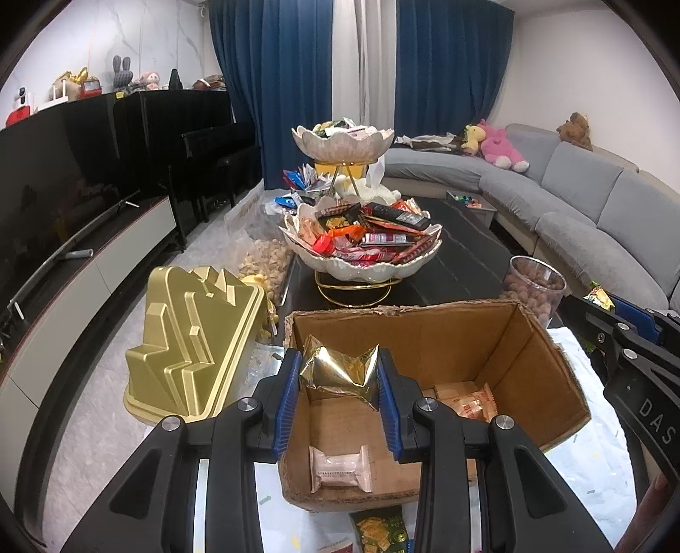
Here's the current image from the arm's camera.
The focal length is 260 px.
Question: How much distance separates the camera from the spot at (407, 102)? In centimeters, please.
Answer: Approximately 193.6 centimeters.

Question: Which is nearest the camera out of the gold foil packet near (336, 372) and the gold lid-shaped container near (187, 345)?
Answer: The gold foil packet sits closer.

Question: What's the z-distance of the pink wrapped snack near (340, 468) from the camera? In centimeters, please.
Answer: It's 20.6 centimeters away.

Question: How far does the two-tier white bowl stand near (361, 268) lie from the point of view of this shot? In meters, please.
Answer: Roughly 0.362 meters.

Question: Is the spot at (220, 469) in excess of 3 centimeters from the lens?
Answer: Yes

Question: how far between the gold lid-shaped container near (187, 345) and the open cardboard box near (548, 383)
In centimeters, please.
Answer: Around 33.5 centimeters.

